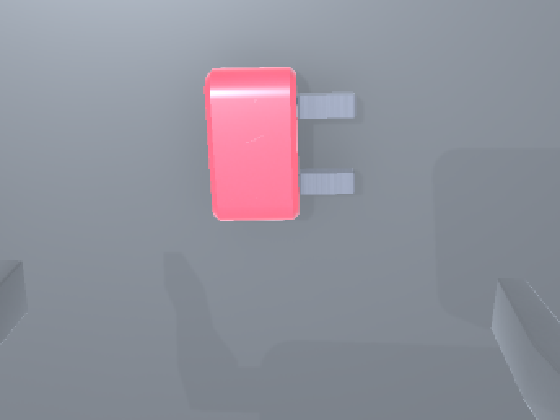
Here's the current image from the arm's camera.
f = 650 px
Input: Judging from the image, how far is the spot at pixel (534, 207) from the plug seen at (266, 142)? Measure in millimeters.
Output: 84 millimetres
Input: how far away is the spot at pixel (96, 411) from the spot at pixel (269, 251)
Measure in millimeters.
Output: 84 millimetres
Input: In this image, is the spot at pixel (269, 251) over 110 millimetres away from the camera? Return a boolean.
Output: true
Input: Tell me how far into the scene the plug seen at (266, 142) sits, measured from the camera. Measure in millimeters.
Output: 171 millimetres
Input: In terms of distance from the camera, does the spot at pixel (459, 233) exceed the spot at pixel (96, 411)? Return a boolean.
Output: false
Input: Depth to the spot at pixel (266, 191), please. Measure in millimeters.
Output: 176 millimetres
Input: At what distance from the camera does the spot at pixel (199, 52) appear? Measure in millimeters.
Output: 178 millimetres
